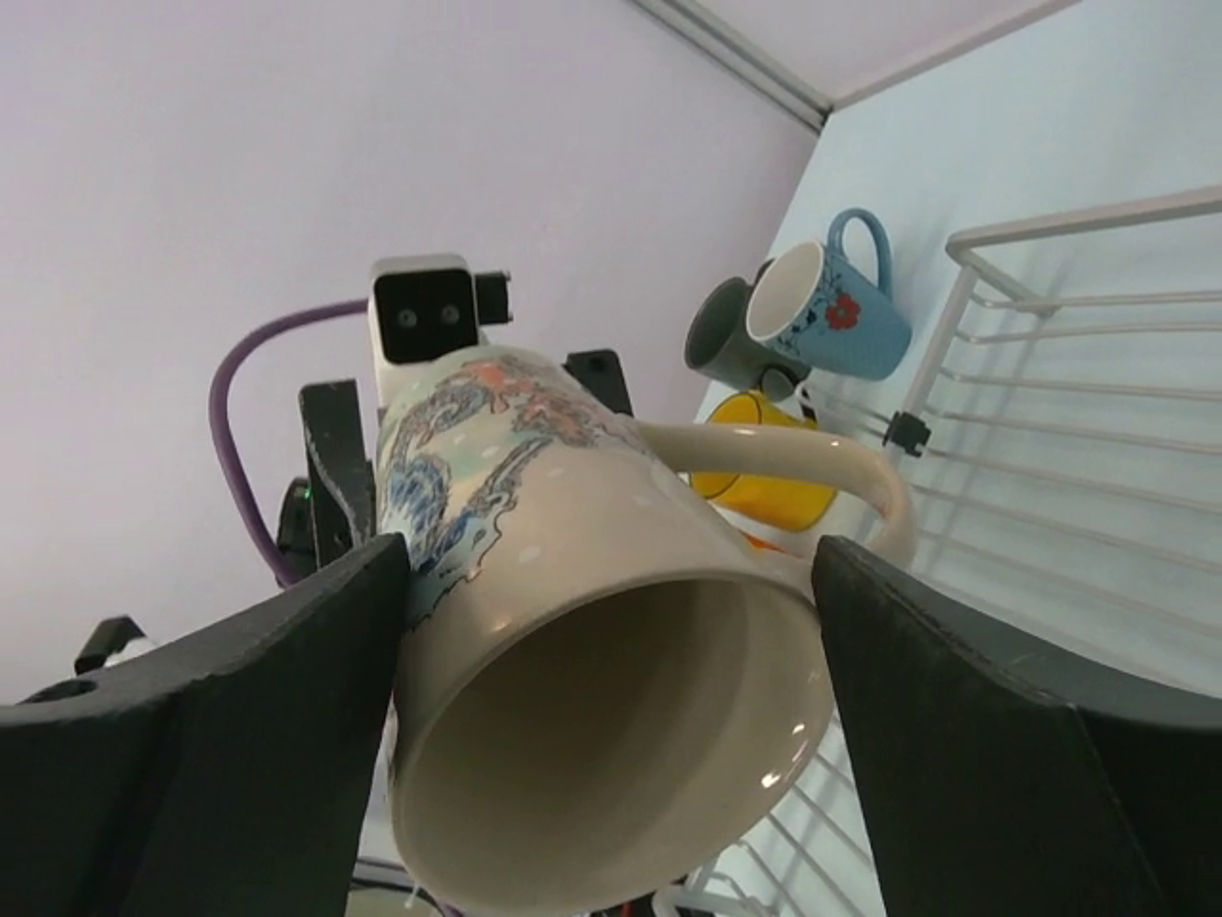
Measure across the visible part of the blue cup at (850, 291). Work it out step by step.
Physical size: about 9.7 cm
Opposite edges: (770, 265), (895, 306)
Apparent size = sqrt((895 - 770)^2 + (306 - 265)^2) = 132 px
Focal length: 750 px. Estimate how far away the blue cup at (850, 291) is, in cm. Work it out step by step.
Depth = focal length * physical size / apparent size = 750 * 9.7 / 132 = 55.1 cm
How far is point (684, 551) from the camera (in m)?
0.125
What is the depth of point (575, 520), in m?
0.132
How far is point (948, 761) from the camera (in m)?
0.081
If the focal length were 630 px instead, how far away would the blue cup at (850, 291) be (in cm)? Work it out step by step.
Depth = focal length * physical size / apparent size = 630 * 9.7 / 132 = 46.3 cm
